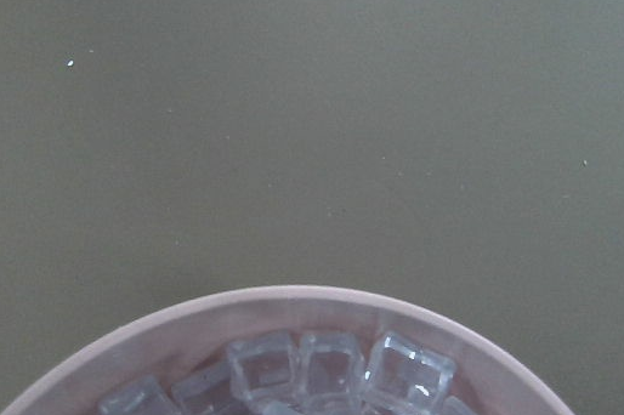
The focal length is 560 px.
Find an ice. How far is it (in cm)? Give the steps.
Location: (408, 377)
Endpoints: (369, 361), (444, 395)
Span in the image = √((444 - 369)² + (395 - 361)²) = 82 px
Actual span ≈ 2.6 cm
Depth = focal length × actual span / span in the image = 560 × 2.6 / 82 = 17.8 cm
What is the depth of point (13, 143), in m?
0.24
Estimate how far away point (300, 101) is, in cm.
26.0
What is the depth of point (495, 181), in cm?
26.4
